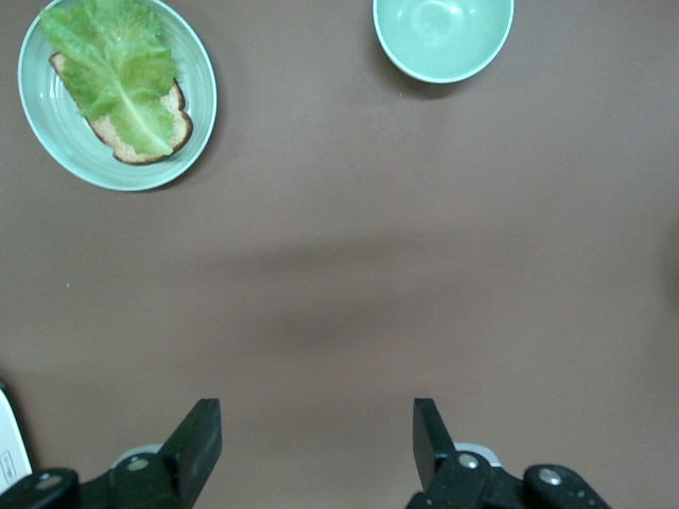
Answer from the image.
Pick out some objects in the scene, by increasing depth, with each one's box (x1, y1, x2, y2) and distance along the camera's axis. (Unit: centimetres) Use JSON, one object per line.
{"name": "green lettuce leaf", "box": [39, 0, 176, 155], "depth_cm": 40.8}
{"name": "bread slice", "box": [50, 52, 193, 165], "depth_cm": 43.1}
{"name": "light green bowl", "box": [373, 0, 513, 84], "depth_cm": 43.3}
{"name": "light green plate", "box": [18, 0, 217, 191], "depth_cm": 43.7}

